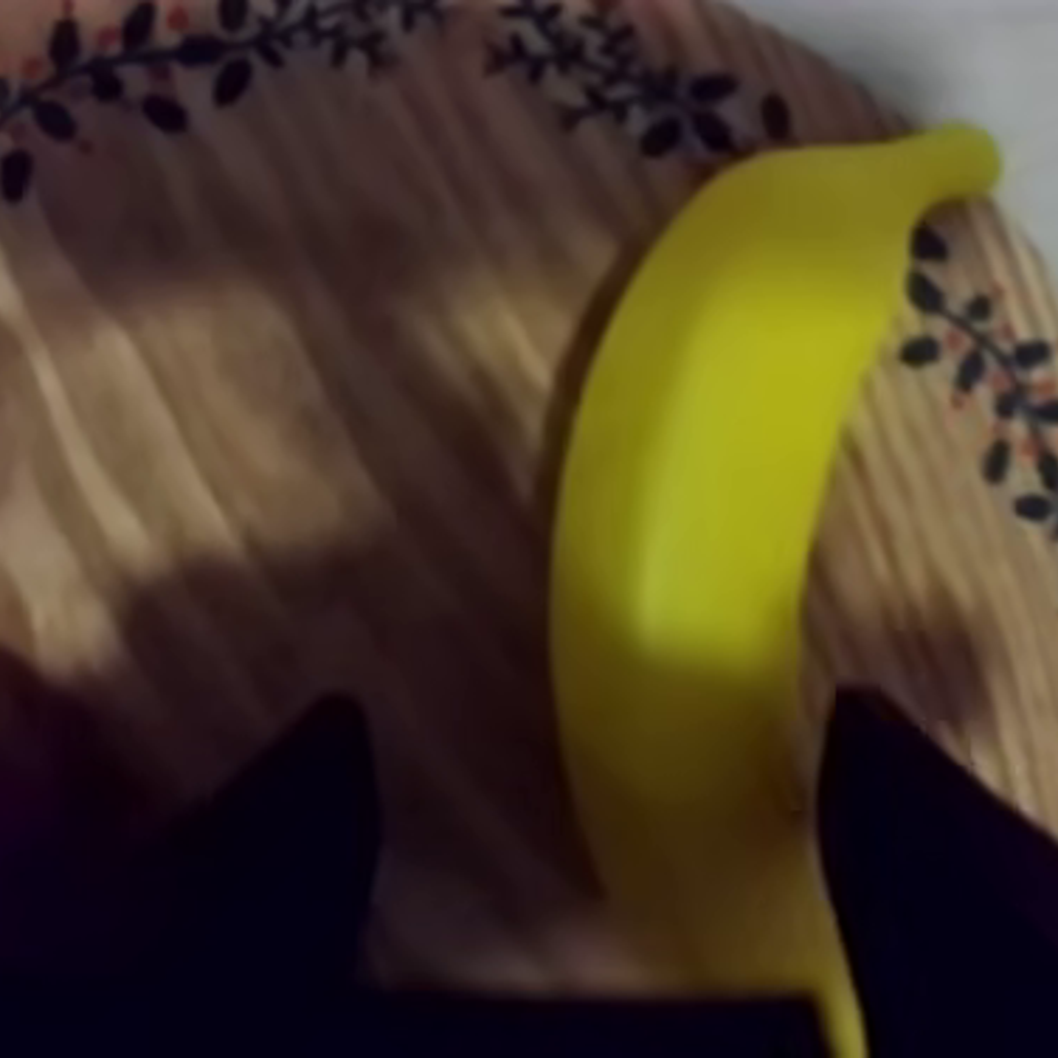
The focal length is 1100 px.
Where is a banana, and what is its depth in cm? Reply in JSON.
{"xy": [710, 564], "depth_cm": 12.5}
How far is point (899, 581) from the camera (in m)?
0.170
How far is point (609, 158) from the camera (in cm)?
15.1
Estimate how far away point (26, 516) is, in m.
0.134
